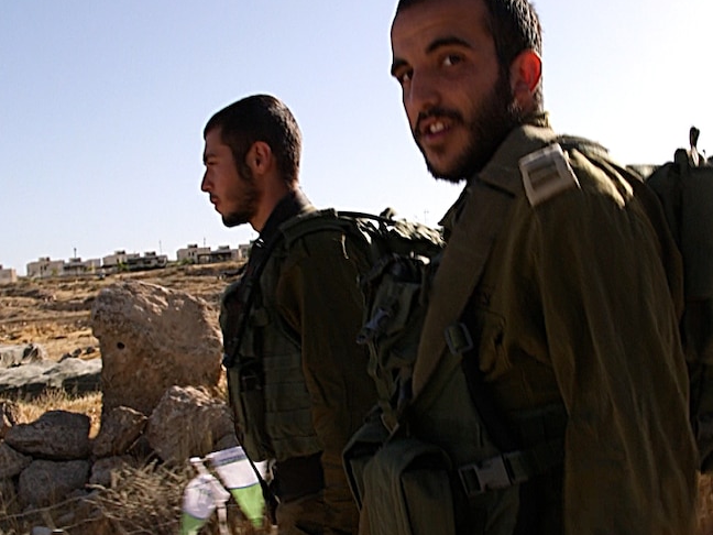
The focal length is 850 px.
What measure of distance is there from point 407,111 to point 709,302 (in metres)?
0.64

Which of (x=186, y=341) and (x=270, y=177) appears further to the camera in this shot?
(x=186, y=341)

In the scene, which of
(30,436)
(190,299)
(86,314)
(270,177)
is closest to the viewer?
(270,177)

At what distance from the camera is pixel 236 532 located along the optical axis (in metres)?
4.85

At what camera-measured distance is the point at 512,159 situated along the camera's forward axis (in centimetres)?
140

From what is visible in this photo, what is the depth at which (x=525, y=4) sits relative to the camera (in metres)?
1.63

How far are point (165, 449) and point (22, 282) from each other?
64.0 meters

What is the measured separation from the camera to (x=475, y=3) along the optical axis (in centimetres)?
158

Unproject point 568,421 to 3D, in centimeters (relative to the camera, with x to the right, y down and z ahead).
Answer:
(32, 23, 130)

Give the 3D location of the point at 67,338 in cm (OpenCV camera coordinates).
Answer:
(-871, 214, 2525)

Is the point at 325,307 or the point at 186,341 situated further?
the point at 186,341

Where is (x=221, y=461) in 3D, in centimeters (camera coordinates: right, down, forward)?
(-60, 86, 374)

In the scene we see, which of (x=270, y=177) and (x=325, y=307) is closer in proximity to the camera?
(x=325, y=307)

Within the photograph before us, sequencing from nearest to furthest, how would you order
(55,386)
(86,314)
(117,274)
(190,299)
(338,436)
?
(338,436), (190,299), (55,386), (86,314), (117,274)

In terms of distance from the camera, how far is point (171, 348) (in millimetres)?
7421

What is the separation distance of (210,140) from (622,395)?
1.98 metres

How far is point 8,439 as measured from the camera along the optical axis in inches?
262

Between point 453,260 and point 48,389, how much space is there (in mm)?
11393

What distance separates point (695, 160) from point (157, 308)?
256 inches

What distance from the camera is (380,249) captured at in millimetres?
2493

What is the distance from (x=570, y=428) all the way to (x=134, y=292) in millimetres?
6784

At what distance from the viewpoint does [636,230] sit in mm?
1285

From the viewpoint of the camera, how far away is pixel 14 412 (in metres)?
8.53
